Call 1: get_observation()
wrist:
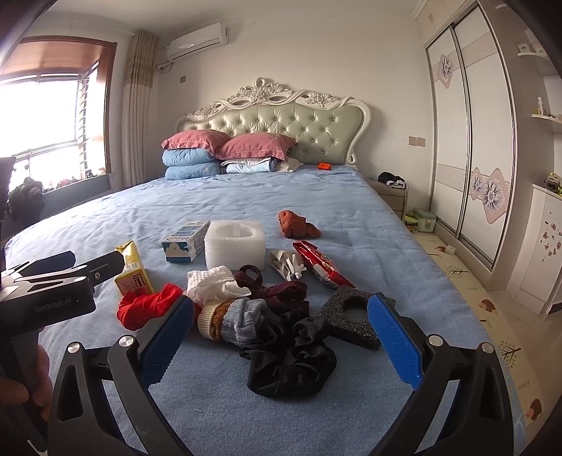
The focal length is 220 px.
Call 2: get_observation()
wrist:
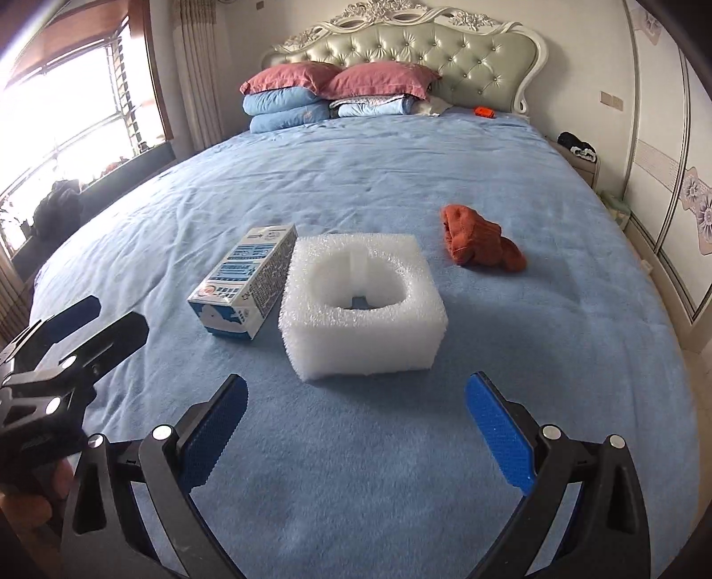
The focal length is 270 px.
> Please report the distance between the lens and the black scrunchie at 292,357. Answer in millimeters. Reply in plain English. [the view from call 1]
It's roughly 153 mm from the lens.
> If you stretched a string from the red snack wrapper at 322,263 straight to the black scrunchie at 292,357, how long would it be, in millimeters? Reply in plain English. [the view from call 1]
About 137 mm apart.
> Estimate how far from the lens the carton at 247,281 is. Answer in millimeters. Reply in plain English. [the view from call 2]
Depth: 187 mm.
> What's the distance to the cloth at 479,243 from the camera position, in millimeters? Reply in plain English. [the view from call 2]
Maybe 212 mm.
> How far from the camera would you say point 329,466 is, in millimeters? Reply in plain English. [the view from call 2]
Roughly 124 mm from the viewpoint.
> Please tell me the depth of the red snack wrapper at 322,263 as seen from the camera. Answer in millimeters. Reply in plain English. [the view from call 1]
It's roughly 268 mm from the lens.
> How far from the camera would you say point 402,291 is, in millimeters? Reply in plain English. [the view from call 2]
Estimated at 154 mm.
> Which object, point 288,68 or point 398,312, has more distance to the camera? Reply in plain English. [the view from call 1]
The farther one is point 288,68.
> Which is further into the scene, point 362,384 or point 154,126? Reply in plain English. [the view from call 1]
I'd go with point 154,126.
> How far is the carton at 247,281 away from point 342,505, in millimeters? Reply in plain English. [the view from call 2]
Just about 157 mm.
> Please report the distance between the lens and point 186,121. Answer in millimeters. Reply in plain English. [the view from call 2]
Estimated at 1526 mm.
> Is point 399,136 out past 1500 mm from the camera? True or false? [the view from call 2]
false
